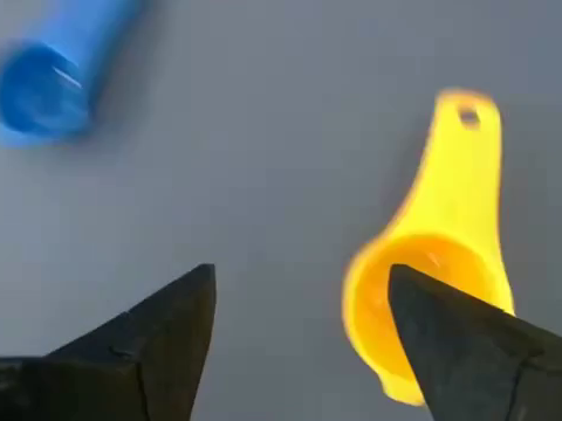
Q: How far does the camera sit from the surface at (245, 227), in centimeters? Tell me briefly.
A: From the viewpoint of this photo, the surface at (245, 227) is 23 centimeters away.
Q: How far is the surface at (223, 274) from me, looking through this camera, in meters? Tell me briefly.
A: Seen from the camera, the surface at (223, 274) lies at a depth of 0.23 meters.
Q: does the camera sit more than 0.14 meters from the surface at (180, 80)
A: Yep
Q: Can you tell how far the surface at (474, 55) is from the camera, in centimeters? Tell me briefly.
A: The camera is separated from the surface at (474, 55) by 22 centimeters.
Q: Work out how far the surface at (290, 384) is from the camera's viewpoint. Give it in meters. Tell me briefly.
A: Along the camera's viewing axis, the surface at (290, 384) is 0.23 meters out.
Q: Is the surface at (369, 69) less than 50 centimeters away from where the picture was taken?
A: Yep
